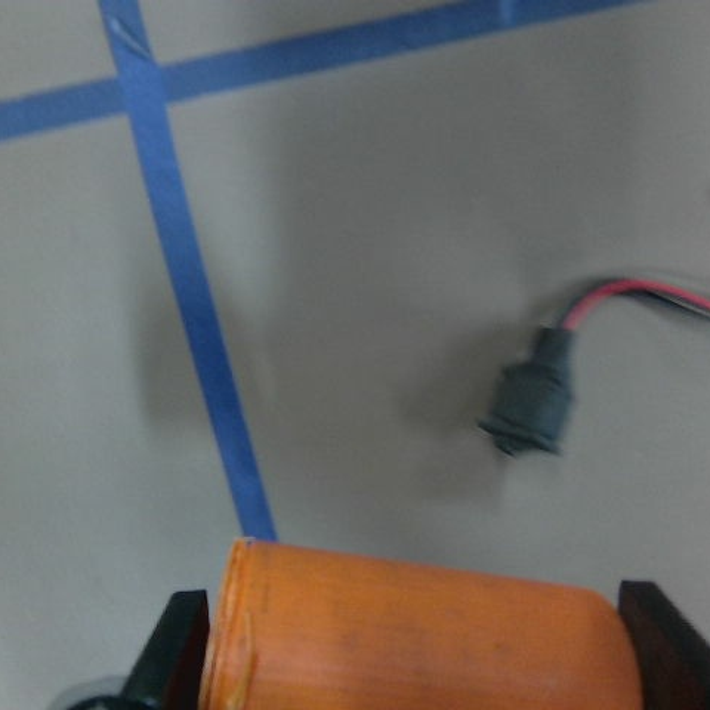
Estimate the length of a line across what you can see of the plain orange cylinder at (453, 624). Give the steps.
Physical size ≈ 8.1 cm
Edge pixels: (215, 624), (621, 624)
Apparent size = 621 - 215 = 406 px
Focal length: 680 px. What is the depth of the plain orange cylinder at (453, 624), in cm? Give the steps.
Depth = focal length * physical size / apparent size = 680 * 8.1 / 406 = 13.6 cm
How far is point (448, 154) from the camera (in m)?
0.195
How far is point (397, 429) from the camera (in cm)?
21.7
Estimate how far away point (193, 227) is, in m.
0.195
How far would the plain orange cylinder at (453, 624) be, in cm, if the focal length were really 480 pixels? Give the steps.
Depth = focal length * physical size / apparent size = 480 * 8.1 / 406 = 9.6 cm
